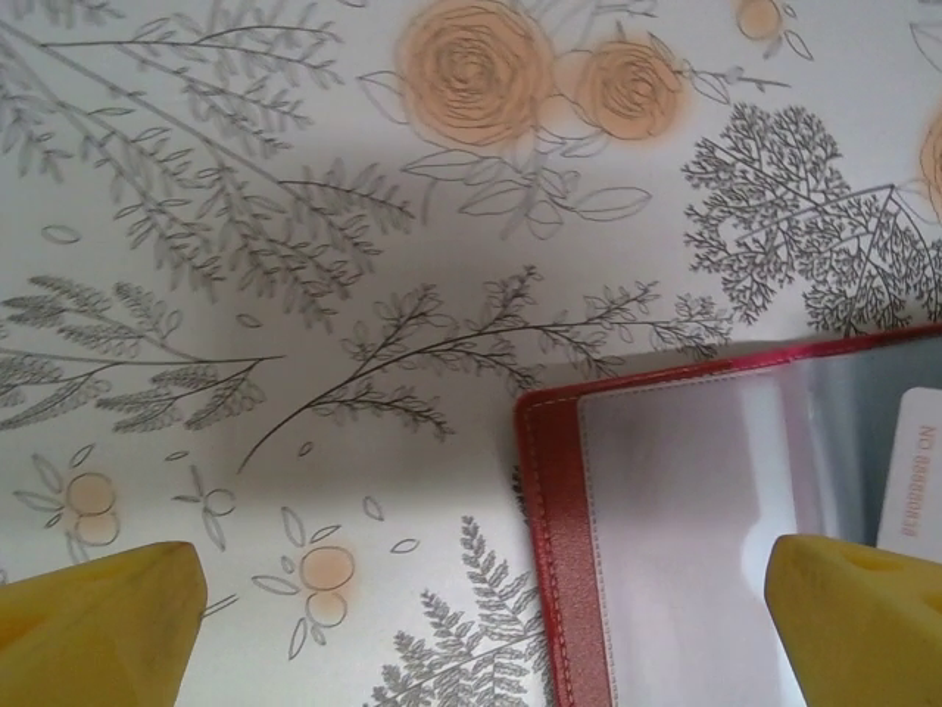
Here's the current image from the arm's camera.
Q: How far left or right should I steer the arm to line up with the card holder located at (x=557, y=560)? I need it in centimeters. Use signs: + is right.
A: 1.8
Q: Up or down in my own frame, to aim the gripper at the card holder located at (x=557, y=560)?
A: down
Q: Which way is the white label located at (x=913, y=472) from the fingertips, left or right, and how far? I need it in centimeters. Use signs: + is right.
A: 10.1
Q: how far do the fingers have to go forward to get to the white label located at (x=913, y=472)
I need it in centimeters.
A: 3.9
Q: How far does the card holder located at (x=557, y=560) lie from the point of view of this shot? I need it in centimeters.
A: 14.3
